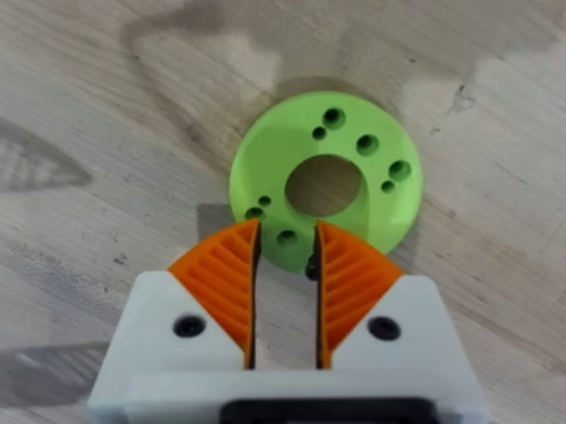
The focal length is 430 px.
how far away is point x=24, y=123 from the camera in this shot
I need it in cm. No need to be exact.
The camera sees point x=24, y=123 at a depth of 20 cm.
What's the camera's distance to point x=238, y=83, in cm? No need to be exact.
Point x=238, y=83 sits 20 cm from the camera.
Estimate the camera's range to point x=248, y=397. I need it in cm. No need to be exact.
Point x=248, y=397 appears at a camera distance of 11 cm.
